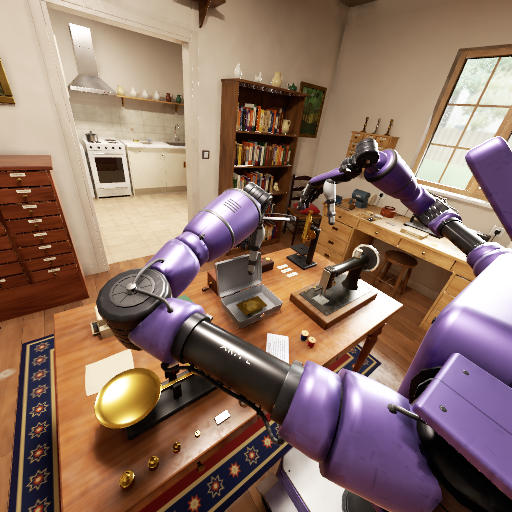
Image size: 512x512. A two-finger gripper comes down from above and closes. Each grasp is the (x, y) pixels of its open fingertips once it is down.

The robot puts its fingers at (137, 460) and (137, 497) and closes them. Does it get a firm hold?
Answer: No

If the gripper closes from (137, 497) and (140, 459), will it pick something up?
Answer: No

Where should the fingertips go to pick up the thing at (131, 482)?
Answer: [[115, 491], [138, 471]]

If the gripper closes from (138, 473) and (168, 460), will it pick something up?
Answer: Yes

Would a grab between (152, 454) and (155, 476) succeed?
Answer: Yes

